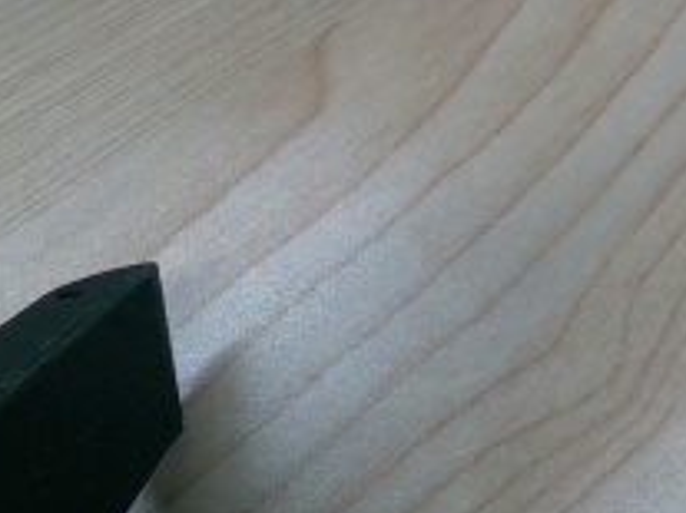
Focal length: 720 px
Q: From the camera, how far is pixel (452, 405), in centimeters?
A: 10cm
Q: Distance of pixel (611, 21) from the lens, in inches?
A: 5in
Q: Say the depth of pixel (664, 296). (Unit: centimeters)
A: 10cm
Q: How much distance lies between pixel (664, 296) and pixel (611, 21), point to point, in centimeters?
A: 5cm
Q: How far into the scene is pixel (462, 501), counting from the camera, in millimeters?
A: 90mm
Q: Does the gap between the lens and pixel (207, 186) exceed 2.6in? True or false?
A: true
